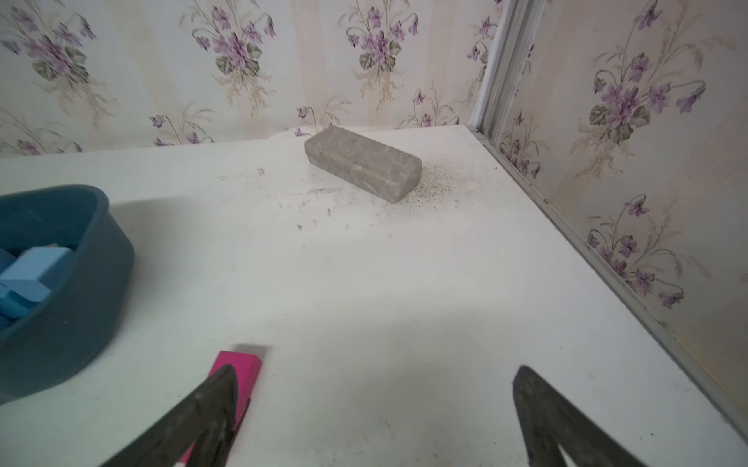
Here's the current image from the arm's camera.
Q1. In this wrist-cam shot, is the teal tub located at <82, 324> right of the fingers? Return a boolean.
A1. False

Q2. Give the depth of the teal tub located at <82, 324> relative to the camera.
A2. Approximately 0.187 m.

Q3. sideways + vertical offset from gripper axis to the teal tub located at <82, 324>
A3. Left 0.210 m, down 0.051 m.

